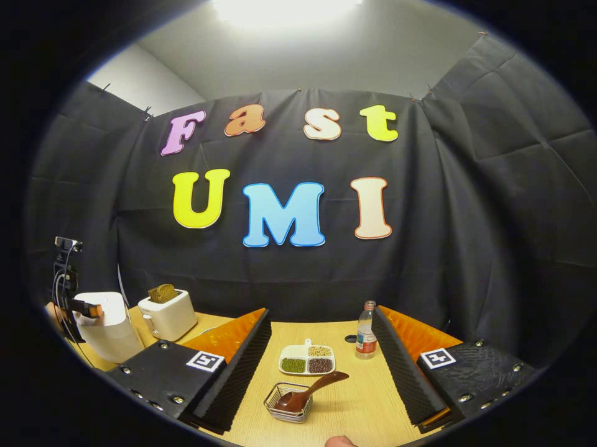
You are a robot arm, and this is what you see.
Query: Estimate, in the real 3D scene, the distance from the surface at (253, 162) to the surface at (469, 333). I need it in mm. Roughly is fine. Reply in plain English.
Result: distance from the surface at (253, 162) to the surface at (469, 333) is roughly 1178 mm
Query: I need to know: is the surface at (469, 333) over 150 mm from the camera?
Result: Yes.
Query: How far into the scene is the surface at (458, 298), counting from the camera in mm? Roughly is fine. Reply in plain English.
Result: The distance from the camera to the surface at (458, 298) comes out to 510 mm.
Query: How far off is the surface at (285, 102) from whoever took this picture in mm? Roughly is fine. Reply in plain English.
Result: Looking through the camera, the surface at (285, 102) is about 906 mm away.
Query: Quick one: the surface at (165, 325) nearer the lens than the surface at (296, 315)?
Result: Yes.
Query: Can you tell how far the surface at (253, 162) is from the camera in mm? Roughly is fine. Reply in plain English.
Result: The z-distance from the camera to the surface at (253, 162) is 859 mm.
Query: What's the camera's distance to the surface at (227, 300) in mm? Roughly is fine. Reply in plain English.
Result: The surface at (227, 300) lies at roughly 794 mm from the camera.
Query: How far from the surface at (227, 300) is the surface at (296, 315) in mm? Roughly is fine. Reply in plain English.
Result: The surface at (296, 315) and the surface at (227, 300) are 315 mm apart.
